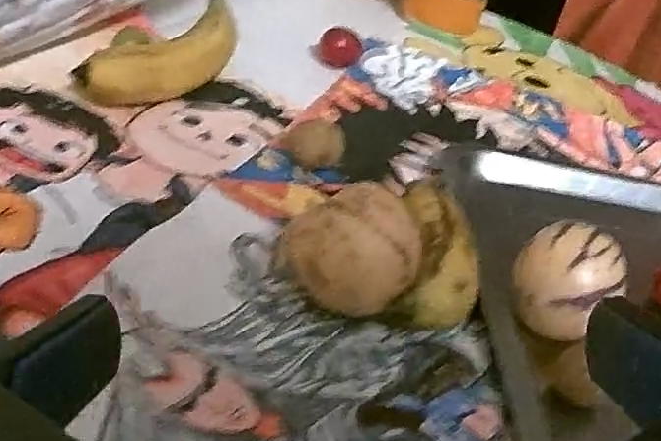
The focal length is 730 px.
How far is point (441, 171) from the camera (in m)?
0.415
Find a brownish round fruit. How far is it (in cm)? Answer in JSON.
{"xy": [354, 250], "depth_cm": 26.4}
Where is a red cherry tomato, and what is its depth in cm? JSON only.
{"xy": [337, 49], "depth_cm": 52.7}
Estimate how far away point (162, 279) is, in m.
0.267
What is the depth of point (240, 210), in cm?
32.6
